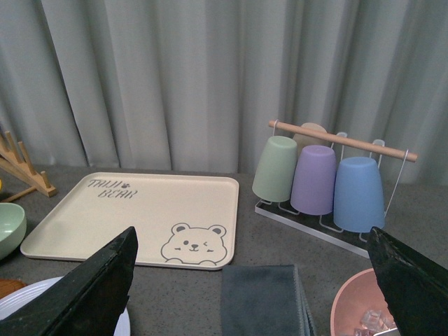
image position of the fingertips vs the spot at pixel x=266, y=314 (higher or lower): higher
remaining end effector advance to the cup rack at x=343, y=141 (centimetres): 36
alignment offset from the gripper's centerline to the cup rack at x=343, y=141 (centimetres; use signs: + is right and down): (+19, +12)
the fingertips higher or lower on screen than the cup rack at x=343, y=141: lower
